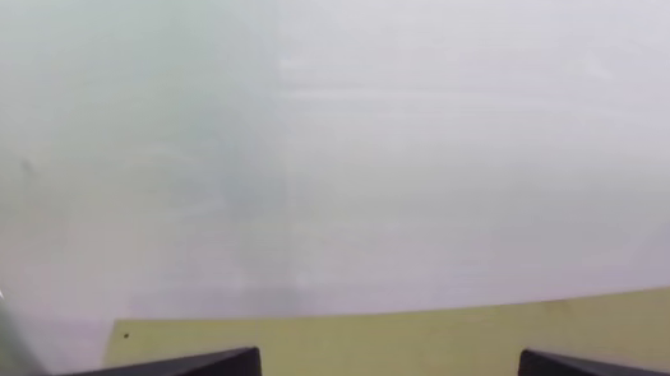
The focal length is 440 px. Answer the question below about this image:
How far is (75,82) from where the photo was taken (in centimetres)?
47.4

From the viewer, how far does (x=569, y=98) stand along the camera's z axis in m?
0.505

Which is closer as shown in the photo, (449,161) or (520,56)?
(520,56)

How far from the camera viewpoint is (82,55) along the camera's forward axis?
18.00 inches

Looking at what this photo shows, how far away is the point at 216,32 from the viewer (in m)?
0.458

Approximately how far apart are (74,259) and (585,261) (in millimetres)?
863

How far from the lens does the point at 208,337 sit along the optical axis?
1.657ft

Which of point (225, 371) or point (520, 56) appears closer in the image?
point (225, 371)

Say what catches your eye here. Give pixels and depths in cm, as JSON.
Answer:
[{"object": "pale panel", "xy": [572, 88], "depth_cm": 49.7}]

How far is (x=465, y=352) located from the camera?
47.8cm

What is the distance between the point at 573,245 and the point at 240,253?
0.528 metres

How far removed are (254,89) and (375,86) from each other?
139mm

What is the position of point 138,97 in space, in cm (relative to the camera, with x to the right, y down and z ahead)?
(-24.0, -11.5, 49.3)

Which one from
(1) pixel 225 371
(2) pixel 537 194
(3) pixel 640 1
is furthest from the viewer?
(2) pixel 537 194

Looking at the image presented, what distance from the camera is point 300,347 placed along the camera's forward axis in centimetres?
49.3

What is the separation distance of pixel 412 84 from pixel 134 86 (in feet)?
1.086

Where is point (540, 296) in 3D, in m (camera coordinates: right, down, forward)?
(0.364, 0.187, 0.704)

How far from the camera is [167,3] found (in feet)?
1.426
